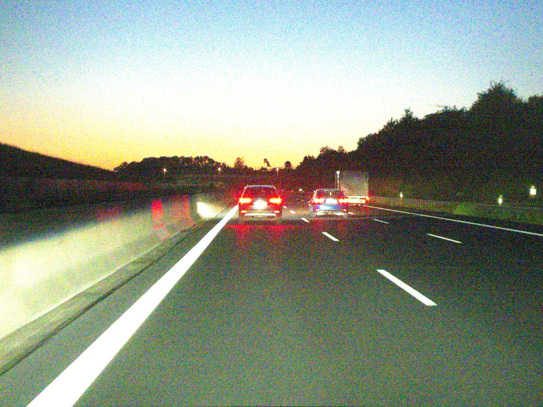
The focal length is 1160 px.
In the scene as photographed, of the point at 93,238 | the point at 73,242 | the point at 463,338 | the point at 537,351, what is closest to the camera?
the point at 537,351

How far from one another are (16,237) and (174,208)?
2161 cm

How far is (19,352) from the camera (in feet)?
35.7

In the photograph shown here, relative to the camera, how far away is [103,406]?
8.18m

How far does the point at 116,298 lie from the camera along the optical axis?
611 inches

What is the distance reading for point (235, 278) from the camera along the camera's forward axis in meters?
19.0

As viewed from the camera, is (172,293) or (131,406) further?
(172,293)

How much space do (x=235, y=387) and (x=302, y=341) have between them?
282 centimetres

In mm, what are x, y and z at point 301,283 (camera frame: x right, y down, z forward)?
(482, 1250, 18376)

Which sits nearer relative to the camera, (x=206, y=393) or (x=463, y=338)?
(x=206, y=393)

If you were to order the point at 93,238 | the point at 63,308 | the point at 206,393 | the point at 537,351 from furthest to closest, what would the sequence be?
the point at 93,238
the point at 63,308
the point at 537,351
the point at 206,393

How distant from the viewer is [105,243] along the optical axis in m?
19.4

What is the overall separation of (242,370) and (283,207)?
114 feet

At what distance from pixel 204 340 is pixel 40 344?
1.61 m

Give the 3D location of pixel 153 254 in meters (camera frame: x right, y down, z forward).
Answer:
(-2.57, 1.10, 25.32)

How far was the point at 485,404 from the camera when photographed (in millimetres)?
8272

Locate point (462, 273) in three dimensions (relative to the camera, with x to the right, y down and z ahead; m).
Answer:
(3.36, 1.23, 20.50)

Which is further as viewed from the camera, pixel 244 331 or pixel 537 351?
pixel 244 331

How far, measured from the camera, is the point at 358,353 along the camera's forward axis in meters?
10.8

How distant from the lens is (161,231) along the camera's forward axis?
29318 millimetres

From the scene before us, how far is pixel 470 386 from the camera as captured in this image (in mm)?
9096

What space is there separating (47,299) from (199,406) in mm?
5931

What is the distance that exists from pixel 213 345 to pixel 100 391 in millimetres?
2551
